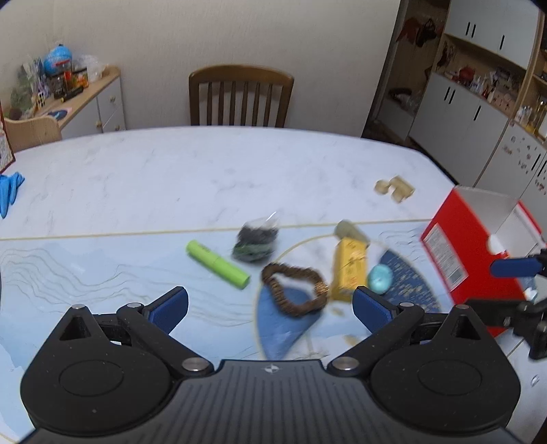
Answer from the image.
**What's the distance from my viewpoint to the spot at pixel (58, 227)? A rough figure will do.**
around 281 mm

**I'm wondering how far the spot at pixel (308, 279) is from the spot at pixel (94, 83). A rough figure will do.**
around 1049 mm

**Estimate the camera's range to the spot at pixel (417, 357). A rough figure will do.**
around 55 mm

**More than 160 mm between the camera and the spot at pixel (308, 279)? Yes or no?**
yes

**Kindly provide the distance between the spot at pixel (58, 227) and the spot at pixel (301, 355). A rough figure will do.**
around 368 mm

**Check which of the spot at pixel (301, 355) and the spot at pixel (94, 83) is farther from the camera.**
the spot at pixel (94, 83)

